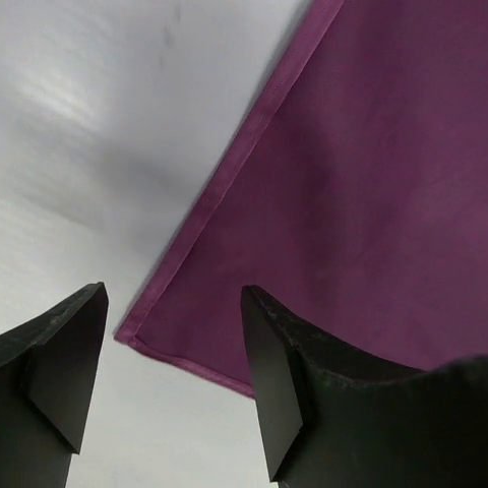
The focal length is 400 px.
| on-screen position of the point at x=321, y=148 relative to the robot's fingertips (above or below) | above |
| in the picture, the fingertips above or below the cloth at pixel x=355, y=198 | below |
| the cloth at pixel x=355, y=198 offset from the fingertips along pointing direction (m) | 0.037 |
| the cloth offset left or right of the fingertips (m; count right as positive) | 0.075 |
